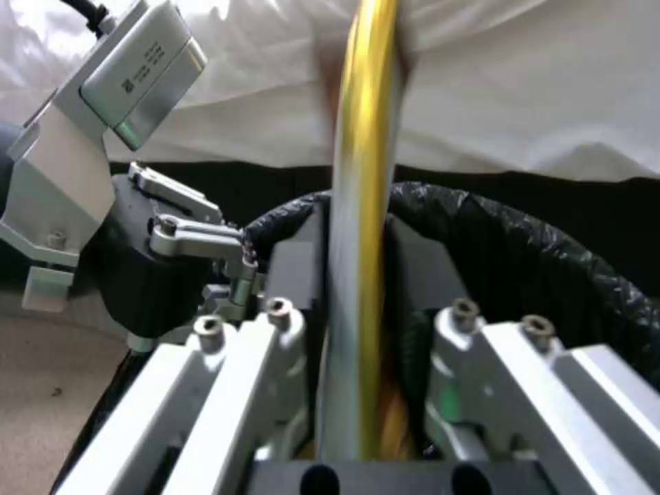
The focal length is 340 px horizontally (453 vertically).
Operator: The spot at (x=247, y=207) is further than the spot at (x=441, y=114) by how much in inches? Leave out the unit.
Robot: 3.9
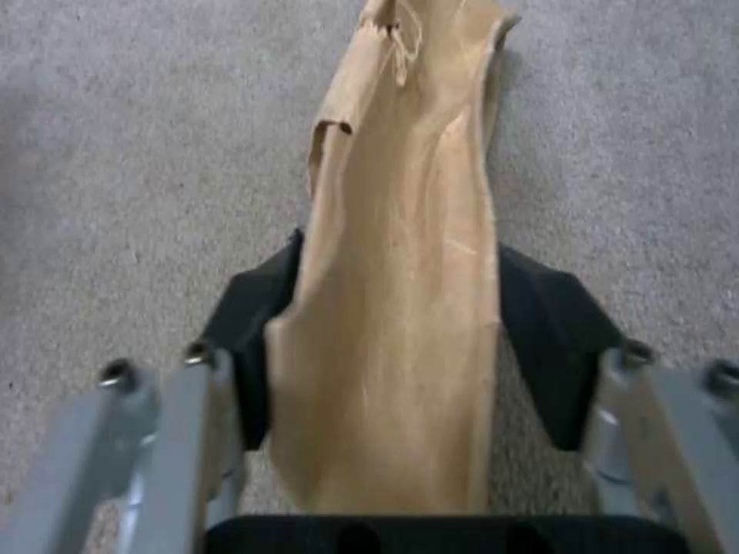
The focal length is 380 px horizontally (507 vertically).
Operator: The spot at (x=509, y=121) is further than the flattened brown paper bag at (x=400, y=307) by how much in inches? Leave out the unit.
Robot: 2.6
